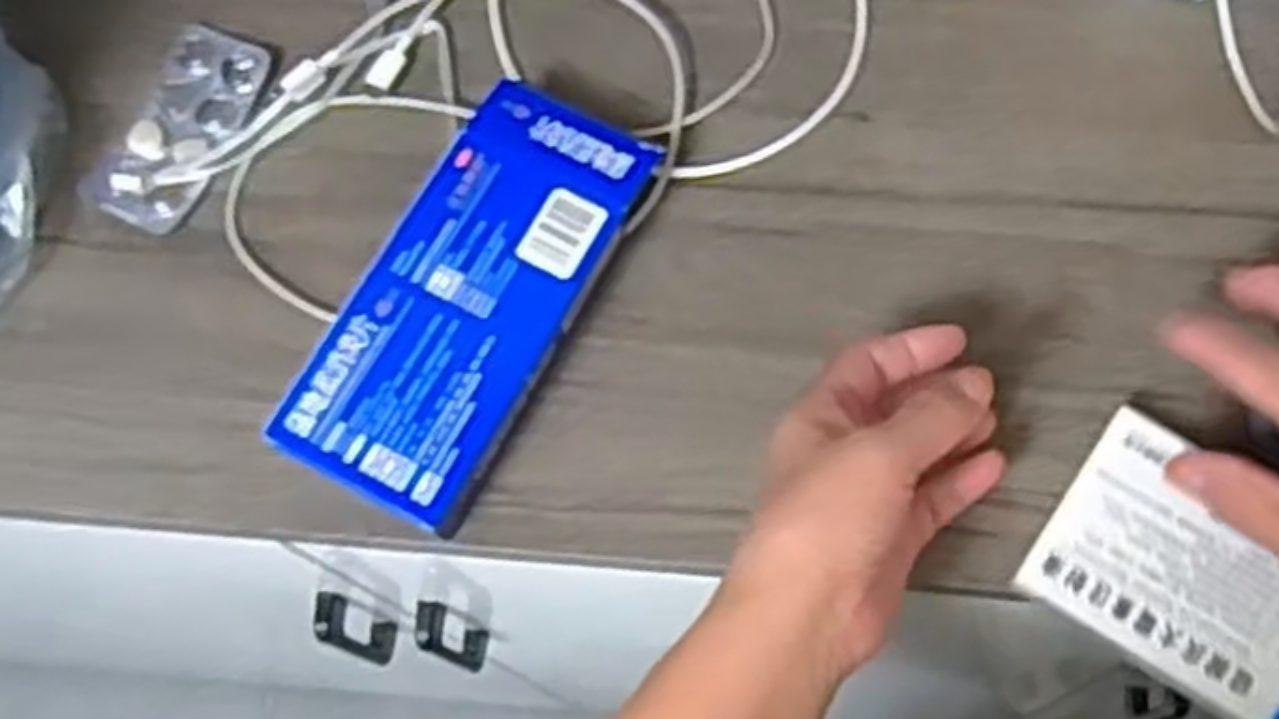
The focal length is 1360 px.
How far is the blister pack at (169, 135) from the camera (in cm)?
57.4
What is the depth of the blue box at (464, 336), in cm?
53.2
